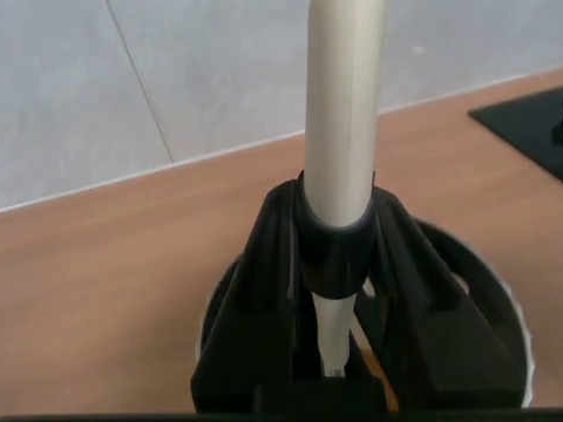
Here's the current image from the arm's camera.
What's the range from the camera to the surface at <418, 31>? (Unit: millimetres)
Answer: 621 mm
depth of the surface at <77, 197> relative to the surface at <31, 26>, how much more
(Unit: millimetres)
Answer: 109 mm
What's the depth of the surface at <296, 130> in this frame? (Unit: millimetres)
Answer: 673 mm
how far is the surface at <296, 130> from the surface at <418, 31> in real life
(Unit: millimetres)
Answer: 264 mm
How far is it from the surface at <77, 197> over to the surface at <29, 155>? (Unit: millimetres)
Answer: 93 mm
